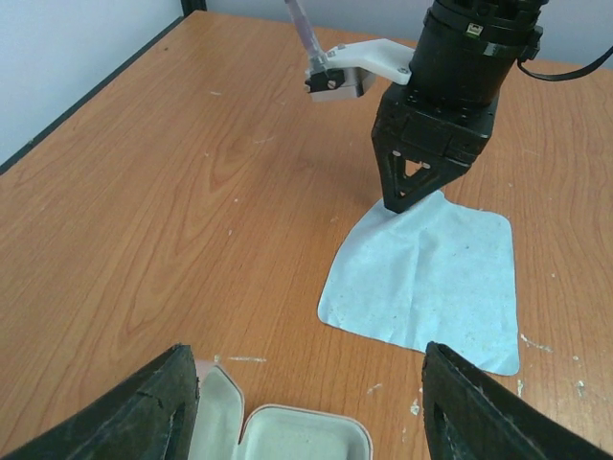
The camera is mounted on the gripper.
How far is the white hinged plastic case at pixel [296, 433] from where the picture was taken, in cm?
20.7 cm.

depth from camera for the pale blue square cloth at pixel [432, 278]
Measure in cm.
27.7 cm.

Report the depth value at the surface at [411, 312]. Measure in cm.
25.9 cm.

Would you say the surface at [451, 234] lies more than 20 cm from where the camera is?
Yep.

